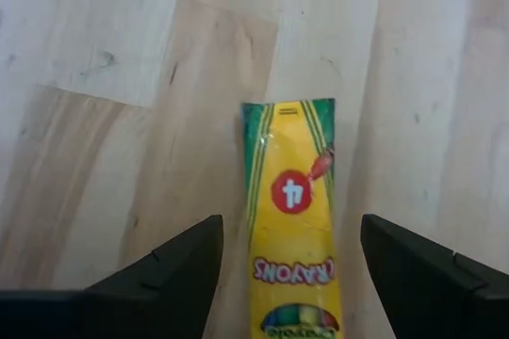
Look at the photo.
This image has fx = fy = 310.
Compute the x-y correction (tool frame, no approach) needed to point the gripper at the yellow crayon pack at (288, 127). 0.3 centimetres to the left and 3.3 centimetres up to line up with the yellow crayon pack.
how far forward must the claw go to be level with the yellow crayon pack It's 1.0 centimetres.
